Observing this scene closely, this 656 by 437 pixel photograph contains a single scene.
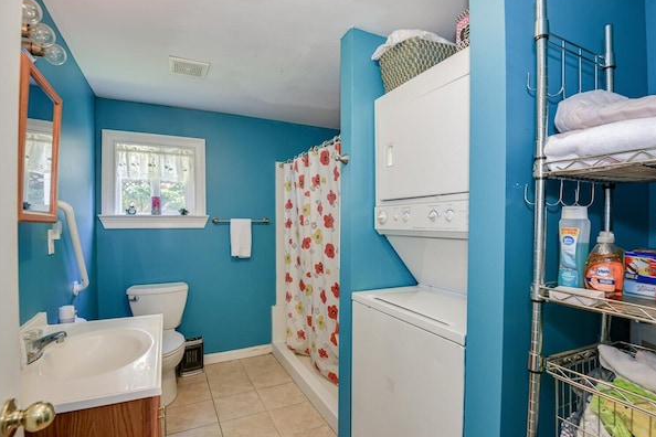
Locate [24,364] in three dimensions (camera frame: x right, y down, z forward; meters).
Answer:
(-0.99, 0.48, 1.08)

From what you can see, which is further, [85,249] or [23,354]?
[85,249]

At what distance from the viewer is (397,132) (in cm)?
155

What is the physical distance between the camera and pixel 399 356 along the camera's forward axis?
132 cm

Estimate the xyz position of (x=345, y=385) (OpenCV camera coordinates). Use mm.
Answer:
(91, 902, 1770)

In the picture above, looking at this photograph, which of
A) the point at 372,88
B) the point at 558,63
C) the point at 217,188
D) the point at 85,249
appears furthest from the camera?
the point at 217,188

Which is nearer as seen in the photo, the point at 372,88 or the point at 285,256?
the point at 372,88

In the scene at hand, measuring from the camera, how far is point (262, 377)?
2718 mm

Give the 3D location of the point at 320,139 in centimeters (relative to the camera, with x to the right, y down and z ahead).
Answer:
(-8, -82, 345)

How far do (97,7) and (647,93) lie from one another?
7.63 ft

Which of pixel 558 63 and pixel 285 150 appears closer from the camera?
pixel 558 63

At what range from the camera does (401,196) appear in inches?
60.0

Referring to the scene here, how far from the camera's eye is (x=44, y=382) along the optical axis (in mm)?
970

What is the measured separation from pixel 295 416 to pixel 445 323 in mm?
1540

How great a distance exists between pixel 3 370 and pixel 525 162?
131 centimetres

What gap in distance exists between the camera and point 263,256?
10.4ft

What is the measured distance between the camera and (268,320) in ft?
10.5

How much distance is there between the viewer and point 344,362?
1.78m

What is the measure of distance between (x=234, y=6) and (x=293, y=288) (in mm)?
2199

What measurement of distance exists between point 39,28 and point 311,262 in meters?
1.98

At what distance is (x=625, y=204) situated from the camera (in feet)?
3.87

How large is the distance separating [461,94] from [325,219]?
54.0 inches

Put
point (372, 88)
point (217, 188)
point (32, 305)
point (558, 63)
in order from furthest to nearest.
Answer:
point (217, 188) > point (372, 88) > point (32, 305) > point (558, 63)
